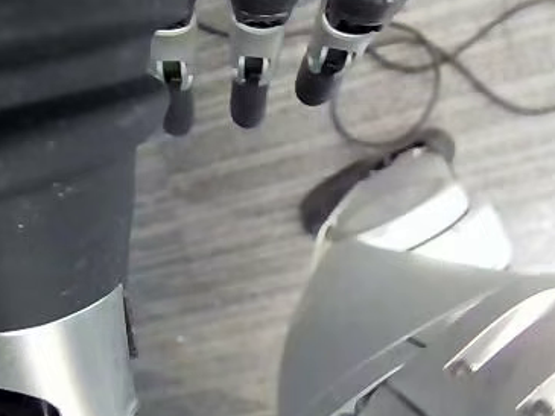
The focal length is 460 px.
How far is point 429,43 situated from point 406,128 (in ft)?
0.321

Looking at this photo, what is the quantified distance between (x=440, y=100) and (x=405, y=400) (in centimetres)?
48.7

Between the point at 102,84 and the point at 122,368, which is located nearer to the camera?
the point at 102,84

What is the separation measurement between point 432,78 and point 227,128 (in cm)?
24.3

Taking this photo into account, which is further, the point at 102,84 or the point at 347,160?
the point at 347,160

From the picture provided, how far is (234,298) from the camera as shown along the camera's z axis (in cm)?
57.9

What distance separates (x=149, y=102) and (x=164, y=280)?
0.537 metres

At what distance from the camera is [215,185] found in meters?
0.571

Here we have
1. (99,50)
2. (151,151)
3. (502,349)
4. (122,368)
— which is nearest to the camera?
(99,50)

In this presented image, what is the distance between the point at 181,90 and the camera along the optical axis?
0.189m

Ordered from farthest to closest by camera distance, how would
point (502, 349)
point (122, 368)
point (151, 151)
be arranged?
1. point (151, 151)
2. point (502, 349)
3. point (122, 368)

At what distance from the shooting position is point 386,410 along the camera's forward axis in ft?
0.507

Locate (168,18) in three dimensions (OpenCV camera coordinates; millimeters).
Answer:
(-15, -26, 62)

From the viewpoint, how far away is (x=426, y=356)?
0.163 meters

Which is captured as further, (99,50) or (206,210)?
(206,210)

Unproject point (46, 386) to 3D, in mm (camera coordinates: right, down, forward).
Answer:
(-35, 27, 64)

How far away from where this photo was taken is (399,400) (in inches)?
6.12

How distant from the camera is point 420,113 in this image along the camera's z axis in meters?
0.580

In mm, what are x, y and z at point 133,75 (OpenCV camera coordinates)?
(-19, -17, 58)

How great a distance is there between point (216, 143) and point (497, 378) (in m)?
0.466

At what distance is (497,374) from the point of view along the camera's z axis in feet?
0.477

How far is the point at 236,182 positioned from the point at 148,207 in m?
0.116

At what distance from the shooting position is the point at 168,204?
0.568 metres
